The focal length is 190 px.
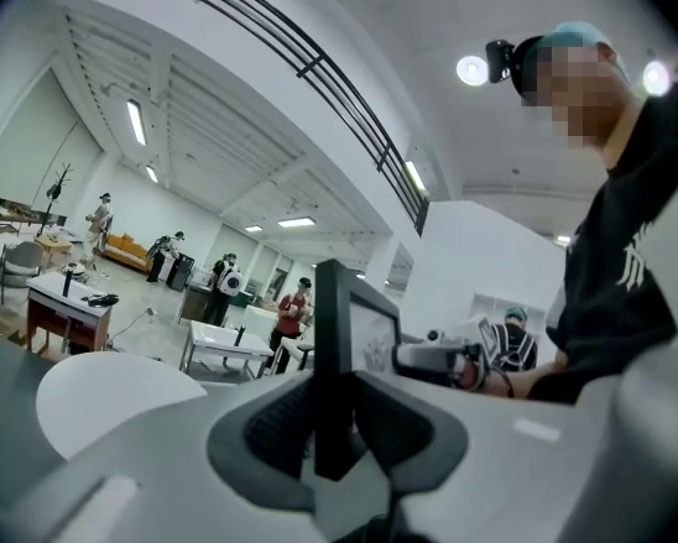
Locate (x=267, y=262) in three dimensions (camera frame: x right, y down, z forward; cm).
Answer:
(-215.0, -27.2, 540.7)

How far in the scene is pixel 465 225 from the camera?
2767 mm

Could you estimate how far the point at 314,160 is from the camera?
66.61 inches

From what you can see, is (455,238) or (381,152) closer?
(381,152)

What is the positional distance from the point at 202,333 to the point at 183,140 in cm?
307.5

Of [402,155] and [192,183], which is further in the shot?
[192,183]

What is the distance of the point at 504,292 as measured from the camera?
2.067 meters

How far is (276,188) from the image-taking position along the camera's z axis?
293.1 cm

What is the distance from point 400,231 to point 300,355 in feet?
7.074

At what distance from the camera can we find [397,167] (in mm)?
2691

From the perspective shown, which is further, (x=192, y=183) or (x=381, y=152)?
(x=192, y=183)

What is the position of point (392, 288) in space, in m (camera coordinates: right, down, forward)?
(1.518, 0.483, 5.138)

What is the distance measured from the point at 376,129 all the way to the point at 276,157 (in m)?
1.487

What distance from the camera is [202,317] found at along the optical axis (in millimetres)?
2841

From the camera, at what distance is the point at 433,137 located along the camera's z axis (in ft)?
10.979

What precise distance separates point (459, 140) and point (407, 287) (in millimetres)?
3971

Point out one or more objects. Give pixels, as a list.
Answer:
- table (102, 395)

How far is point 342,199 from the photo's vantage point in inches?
106.33
